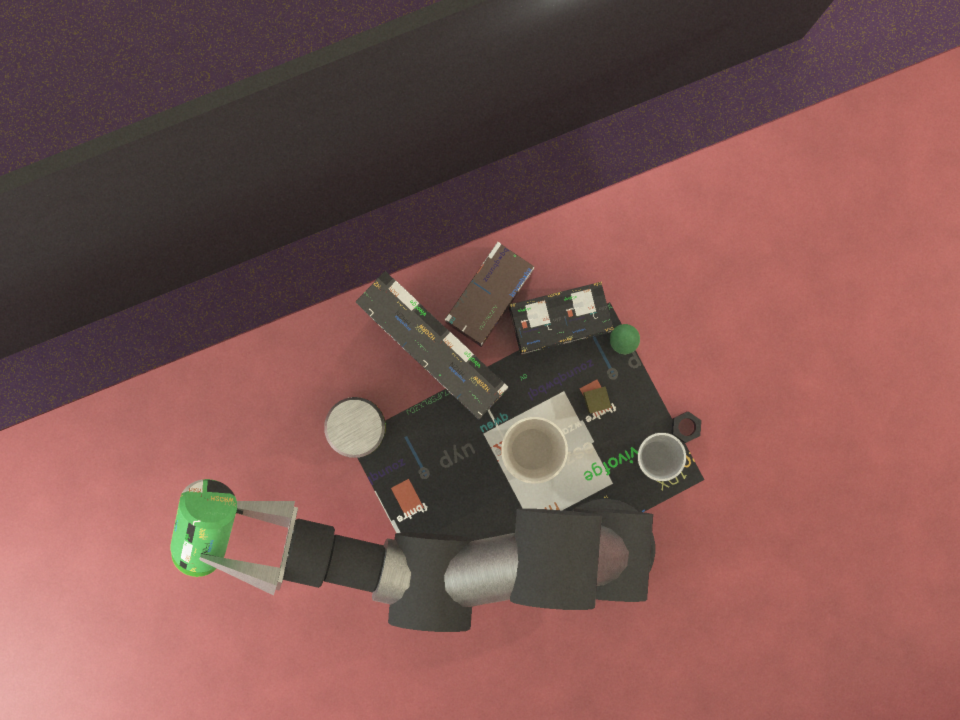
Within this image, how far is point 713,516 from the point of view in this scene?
221.4cm

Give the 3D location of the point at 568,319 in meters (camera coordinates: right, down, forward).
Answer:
(0.122, -0.056, 2.152)

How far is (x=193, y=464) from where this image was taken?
221.8 cm

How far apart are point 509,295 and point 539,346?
0.08 meters

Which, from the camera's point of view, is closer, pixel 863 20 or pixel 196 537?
pixel 196 537

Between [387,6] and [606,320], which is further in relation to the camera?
[387,6]

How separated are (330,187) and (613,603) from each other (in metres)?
0.89

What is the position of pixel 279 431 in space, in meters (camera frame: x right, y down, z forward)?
(-0.285, 0.102, 2.220)

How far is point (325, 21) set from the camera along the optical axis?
3.07 meters

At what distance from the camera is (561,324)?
2152 mm

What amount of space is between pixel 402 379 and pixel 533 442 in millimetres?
207

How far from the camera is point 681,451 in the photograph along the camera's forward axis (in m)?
2.15

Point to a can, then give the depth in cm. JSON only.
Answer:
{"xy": [355, 427], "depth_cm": 218.5}

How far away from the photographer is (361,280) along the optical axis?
3.05m

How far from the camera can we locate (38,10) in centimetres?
307.2

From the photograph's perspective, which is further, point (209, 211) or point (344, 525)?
point (209, 211)

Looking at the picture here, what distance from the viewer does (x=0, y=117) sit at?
306.3cm

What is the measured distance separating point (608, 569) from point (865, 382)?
0.50 meters
